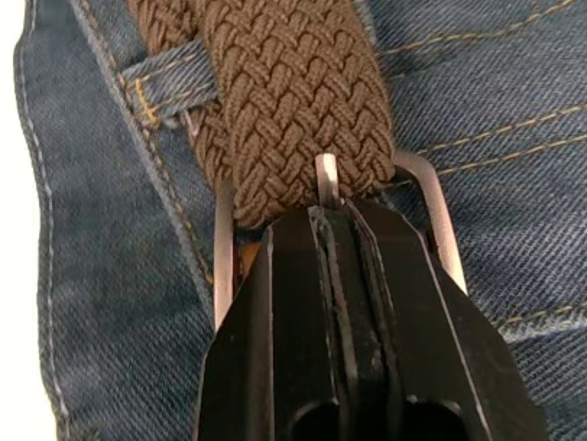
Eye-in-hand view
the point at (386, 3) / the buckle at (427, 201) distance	5.8 centimetres
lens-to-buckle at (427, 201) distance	9.4 centimetres
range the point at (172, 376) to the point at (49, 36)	9.2 centimetres
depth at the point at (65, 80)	13.2 centimetres
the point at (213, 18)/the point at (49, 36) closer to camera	the point at (213, 18)
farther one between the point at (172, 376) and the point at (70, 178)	the point at (70, 178)
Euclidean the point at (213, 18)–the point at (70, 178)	5.1 centimetres
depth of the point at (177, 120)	11.0 centimetres
